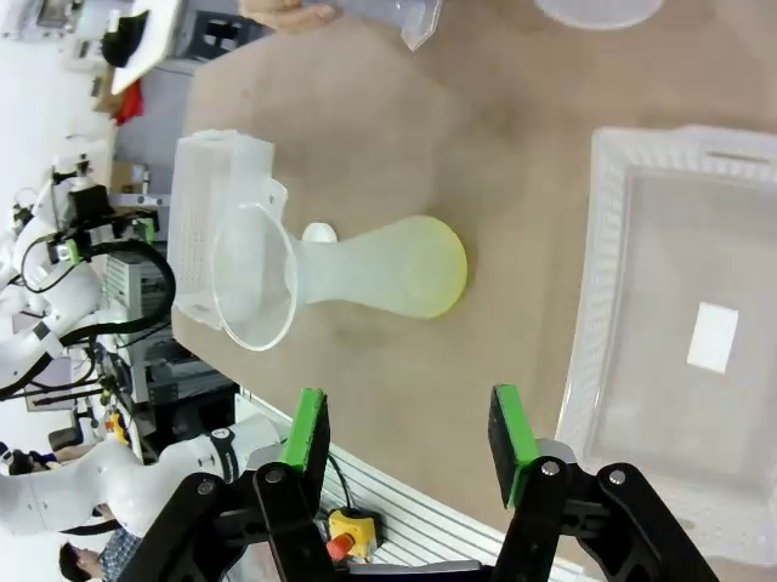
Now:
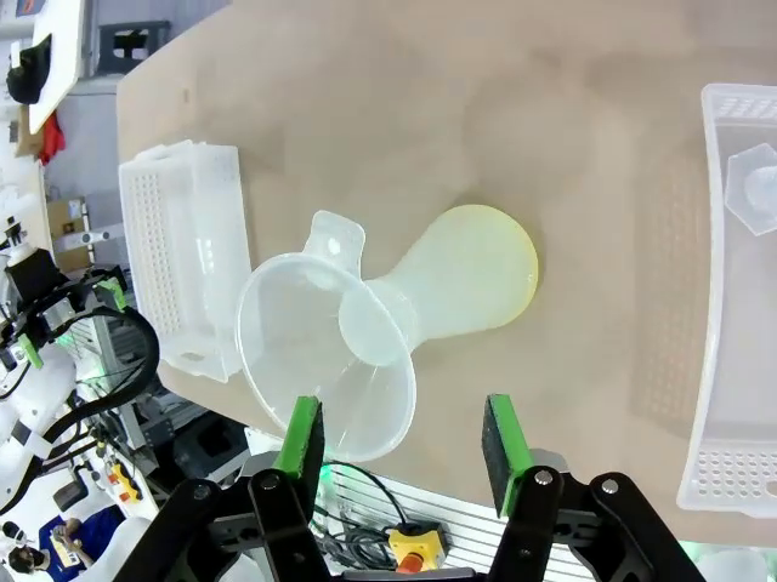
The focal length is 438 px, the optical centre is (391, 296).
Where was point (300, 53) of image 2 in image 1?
[333, 79]
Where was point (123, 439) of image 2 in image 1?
[128, 391]
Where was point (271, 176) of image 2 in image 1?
[293, 172]
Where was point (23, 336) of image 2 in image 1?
[70, 240]
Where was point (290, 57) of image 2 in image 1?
[326, 80]
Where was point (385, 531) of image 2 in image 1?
[331, 512]
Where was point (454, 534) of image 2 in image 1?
[391, 528]
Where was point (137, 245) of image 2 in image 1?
[179, 210]
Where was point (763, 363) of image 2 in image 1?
[655, 396]
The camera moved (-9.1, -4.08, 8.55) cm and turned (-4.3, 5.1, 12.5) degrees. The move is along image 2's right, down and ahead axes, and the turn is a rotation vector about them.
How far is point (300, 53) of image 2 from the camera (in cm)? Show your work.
Same point in image 1: (333, 79)
Lens distortion: too large to triangulate
Estimated depth: about 40.9 cm
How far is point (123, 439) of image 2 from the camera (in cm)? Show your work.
Same point in image 1: (128, 391)
Lens distortion: too large to triangulate
Estimated depth: about 154.5 cm
